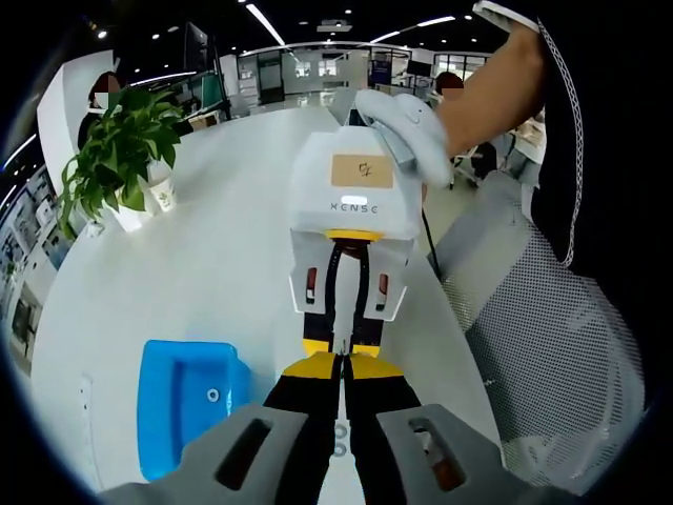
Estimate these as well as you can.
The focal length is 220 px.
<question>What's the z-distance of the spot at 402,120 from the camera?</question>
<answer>approximately 8 cm</answer>
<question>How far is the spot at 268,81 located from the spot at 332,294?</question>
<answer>approximately 640 cm</answer>
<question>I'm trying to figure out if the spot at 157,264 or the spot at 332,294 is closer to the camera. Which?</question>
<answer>the spot at 332,294</answer>
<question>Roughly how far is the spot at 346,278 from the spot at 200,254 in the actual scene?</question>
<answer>approximately 25 cm</answer>
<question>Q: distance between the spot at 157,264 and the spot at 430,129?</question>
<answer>approximately 44 cm</answer>
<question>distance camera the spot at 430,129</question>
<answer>approximately 8 cm</answer>
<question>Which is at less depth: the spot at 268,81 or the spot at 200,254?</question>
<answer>the spot at 200,254</answer>
